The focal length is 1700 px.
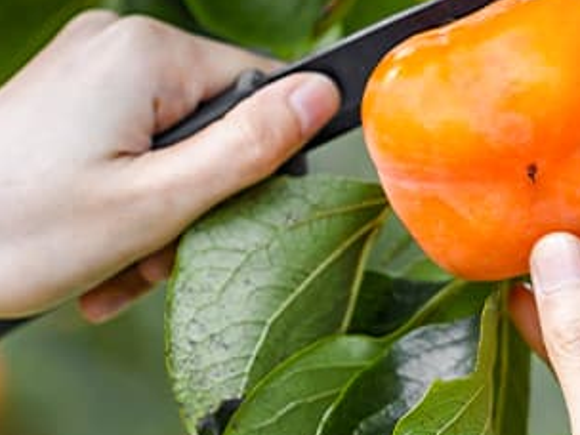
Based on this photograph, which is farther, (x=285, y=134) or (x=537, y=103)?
(x=285, y=134)

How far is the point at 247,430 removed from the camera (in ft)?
1.95

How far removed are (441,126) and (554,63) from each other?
0.14 ft

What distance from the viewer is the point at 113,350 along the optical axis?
293 cm

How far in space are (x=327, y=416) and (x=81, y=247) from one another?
128 millimetres

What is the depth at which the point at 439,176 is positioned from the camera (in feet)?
1.80

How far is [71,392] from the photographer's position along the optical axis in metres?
2.82

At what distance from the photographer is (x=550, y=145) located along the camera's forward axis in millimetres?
531

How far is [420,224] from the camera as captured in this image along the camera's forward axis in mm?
567

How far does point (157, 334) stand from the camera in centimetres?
327

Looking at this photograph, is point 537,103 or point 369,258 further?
point 369,258

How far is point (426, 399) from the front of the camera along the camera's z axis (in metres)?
0.53

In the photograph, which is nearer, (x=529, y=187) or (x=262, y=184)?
(x=529, y=187)

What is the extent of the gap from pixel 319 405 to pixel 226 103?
13 centimetres

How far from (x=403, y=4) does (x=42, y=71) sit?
18cm

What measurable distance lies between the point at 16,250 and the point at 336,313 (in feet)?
0.41

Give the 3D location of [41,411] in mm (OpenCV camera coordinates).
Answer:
(-390, 306, 2749)

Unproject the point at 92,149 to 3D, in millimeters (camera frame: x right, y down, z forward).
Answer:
(-74, -26, 653)

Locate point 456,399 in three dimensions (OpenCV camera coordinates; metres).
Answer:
(0.05, 0.06, 0.54)

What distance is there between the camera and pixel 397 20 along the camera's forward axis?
2.07 ft

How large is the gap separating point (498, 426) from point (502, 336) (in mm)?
48
